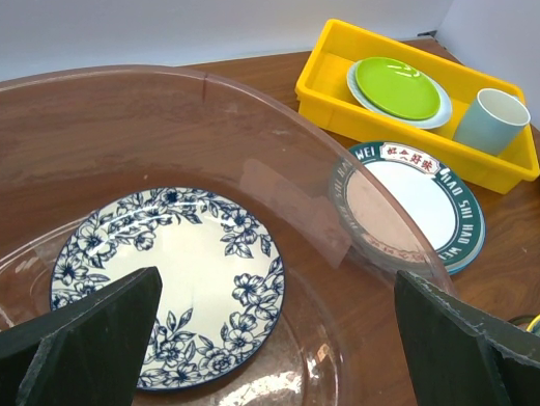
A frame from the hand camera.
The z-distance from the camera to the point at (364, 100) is 61.9 centimeters.
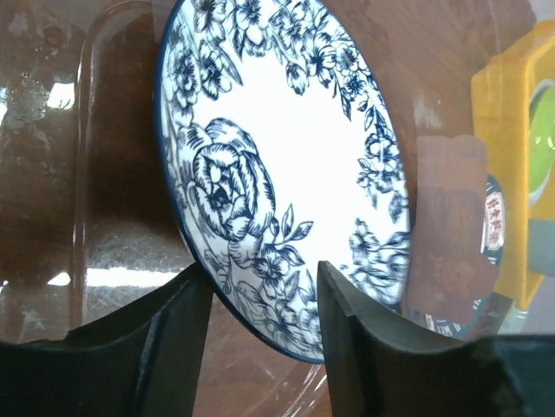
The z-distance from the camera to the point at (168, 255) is 19.5 centimeters.
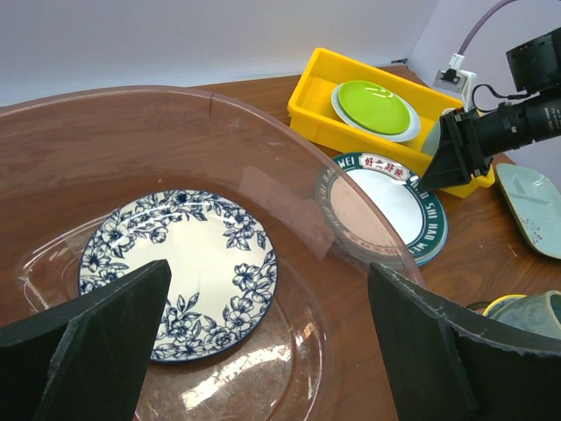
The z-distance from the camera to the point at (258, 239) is 43.7 centimeters.
